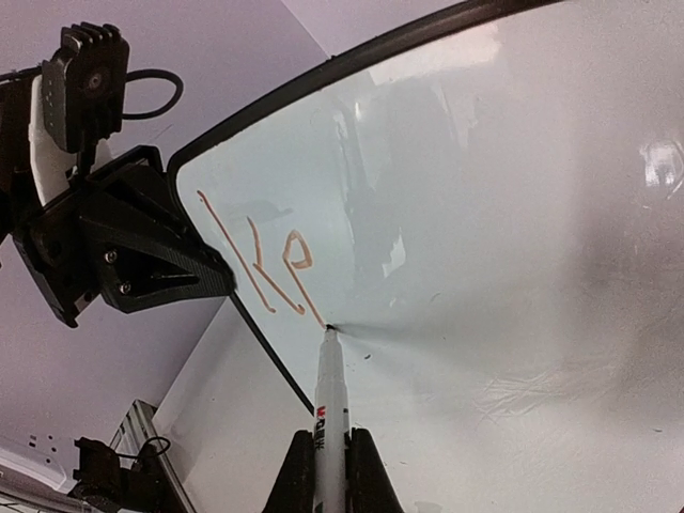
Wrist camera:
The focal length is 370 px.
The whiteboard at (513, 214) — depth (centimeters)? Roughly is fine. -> 8 cm
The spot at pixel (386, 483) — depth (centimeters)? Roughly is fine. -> 7 cm
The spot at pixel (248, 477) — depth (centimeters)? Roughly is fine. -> 38 cm
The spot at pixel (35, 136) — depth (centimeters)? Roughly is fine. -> 13 cm
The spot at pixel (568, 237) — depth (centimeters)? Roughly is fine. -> 8 cm
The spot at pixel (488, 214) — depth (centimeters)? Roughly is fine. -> 9 cm
